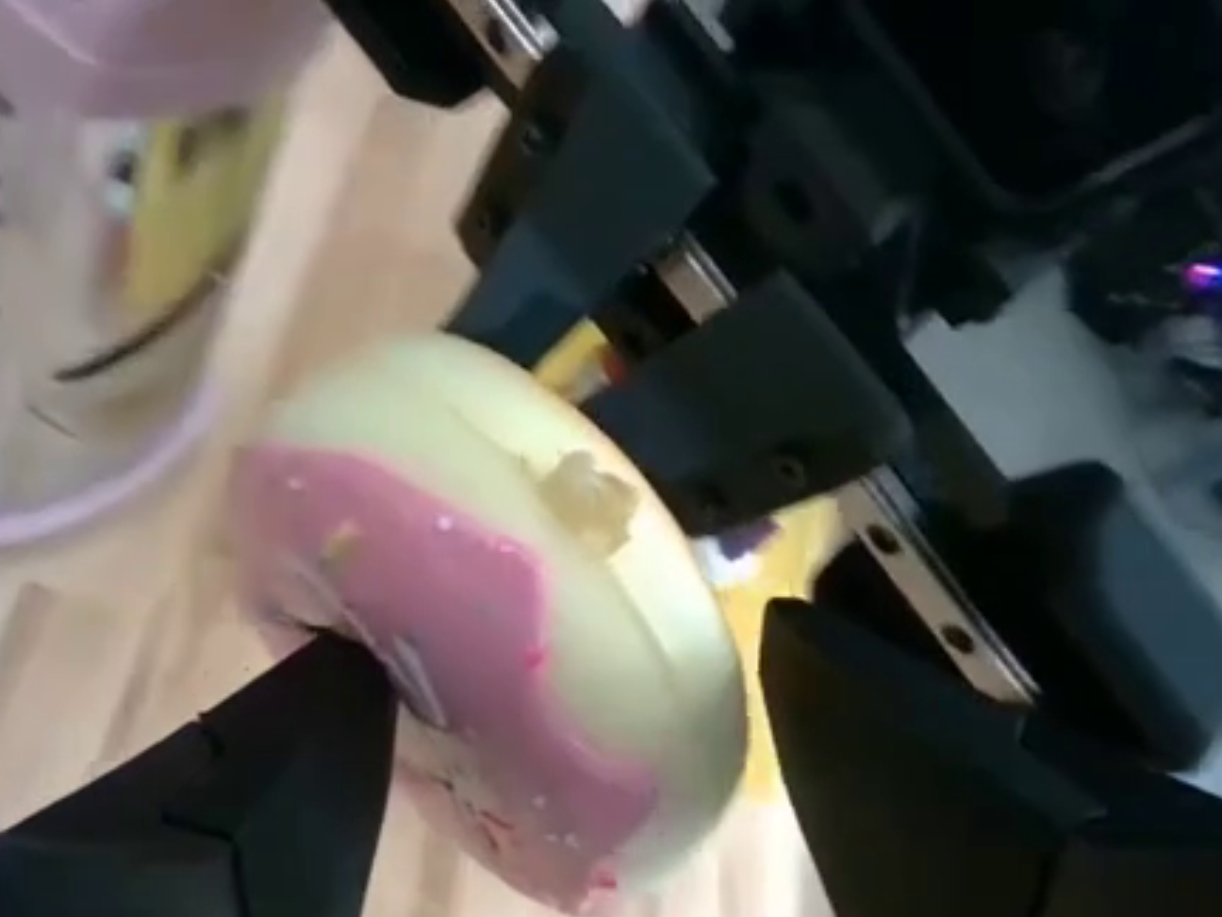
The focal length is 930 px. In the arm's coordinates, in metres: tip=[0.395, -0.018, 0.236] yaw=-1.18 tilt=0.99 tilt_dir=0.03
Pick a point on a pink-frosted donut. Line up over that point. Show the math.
Pink-frosted donut: pixel (459, 533)
Going straight down, the gripper lands at: (603, 650)
Offset right in the image: about -0.026 m
Offset up in the image: about 0.002 m
Image right, in the arm's axes = (cos(yaw), sin(yaw)) = (cos(-1.18), sin(-1.18)) = (0.381, -0.925)
Image up, in the arm's axes = (-sin(yaw), cos(yaw)) = (0.925, 0.381)
Move = offset right * image right + offset up * image up = -0.026 * (0.381, -0.925) + 0.002 * (0.925, 0.381) = (-0.008, 0.025) m
New position = tip + move = (0.395, -0.018) + (-0.008, 0.025) = (0.387, 0.007) m
Length of the move = sqrt((-0.008)^2 + 0.025^2) = 0.026 m
Already lined up (within 0.02 m)? 0.026 >= 0.02, so no
